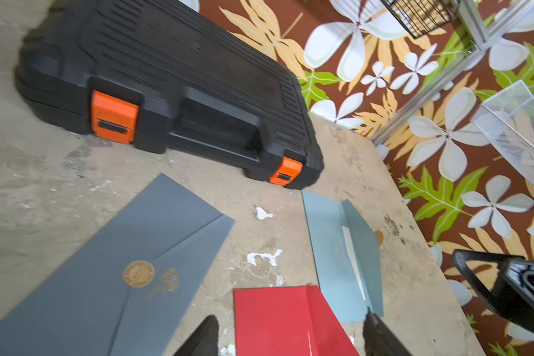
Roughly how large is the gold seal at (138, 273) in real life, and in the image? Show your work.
Actual span: about 2.5 cm
Edges: (133, 262), (145, 285)
Span in pixels = sqrt((145 - 133)^2 + (285 - 262)^2) = 26 px
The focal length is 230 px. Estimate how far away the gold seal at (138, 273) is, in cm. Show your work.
Distance = focal length * actual span / span in pixels = 230 * 2.5 / 26 = 22.1 cm
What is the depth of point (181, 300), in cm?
23.1
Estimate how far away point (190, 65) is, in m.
0.309
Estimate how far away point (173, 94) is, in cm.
26.2
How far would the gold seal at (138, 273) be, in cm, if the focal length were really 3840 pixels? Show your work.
Distance = focal length * actual span / span in pixels = 3840 * 2.5 / 26 = 369.2 cm
